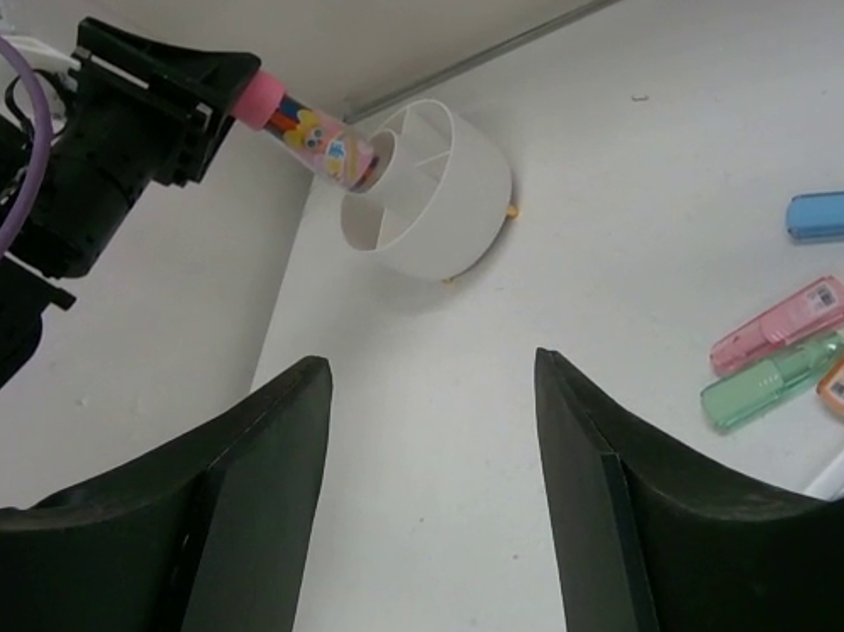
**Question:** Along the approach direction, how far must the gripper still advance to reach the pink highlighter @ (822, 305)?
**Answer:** 0.147 metres.

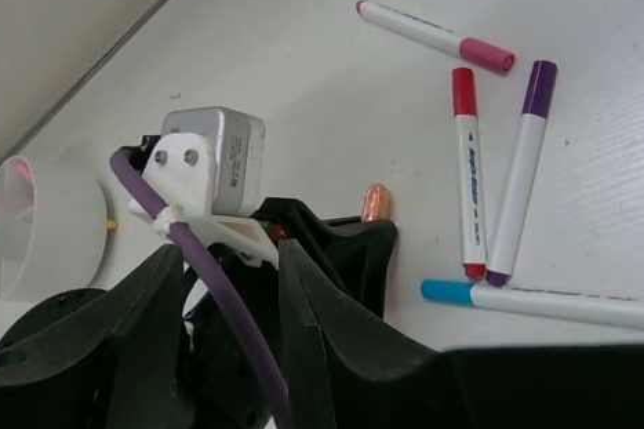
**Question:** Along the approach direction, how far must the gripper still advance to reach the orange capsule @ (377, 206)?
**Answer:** 0.128 metres.

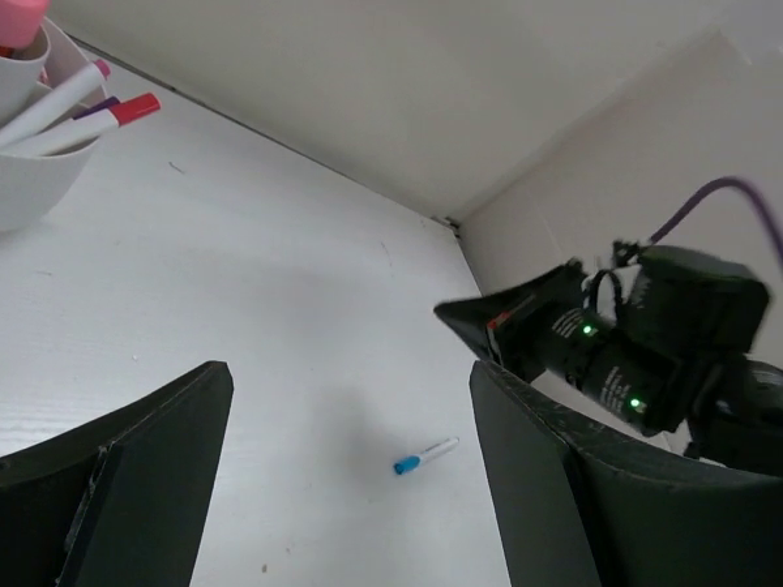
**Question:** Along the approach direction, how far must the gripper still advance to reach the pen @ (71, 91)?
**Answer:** 0.214 metres.

